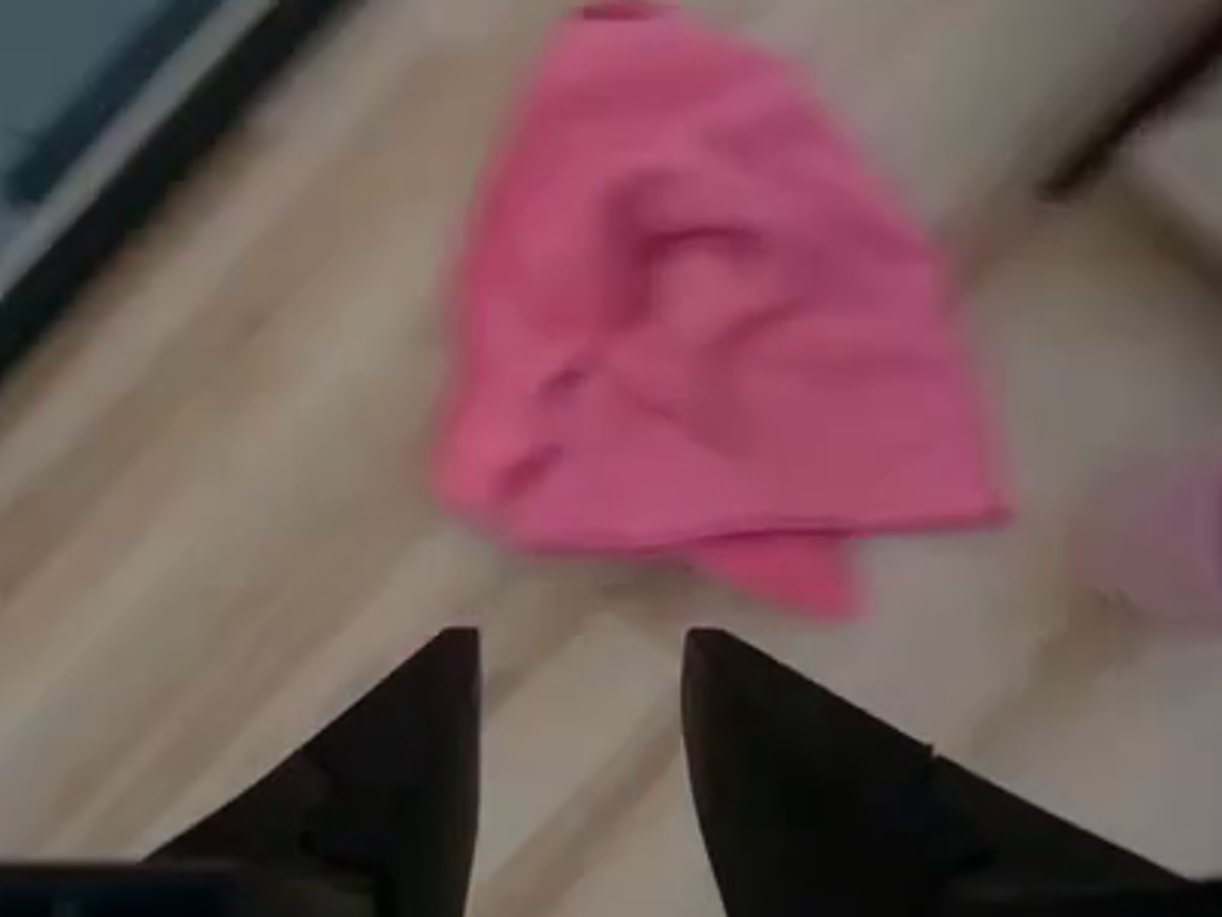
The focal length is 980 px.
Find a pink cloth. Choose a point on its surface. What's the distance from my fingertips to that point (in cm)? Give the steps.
Where the fingertips would meet: at (585, 684), depth ≈ 11.0 cm
Pink cloth: at (712, 413), depth ≈ 36.4 cm
Forward = object depth - fingertip depth = 36.4 - 11.0 = 25.4 cm
Right of the fingertips ≈ 7.1 cm
Down from the fingertips ≈ -5.6 cm
Distance = sqrt(forward^2 + right^2 + down^2) = sqrt(25.4^2 + 7.1^2 + (-5.6)^2) = 27.0 cm
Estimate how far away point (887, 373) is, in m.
0.37
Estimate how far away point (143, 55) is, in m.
0.41
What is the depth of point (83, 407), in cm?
41.9
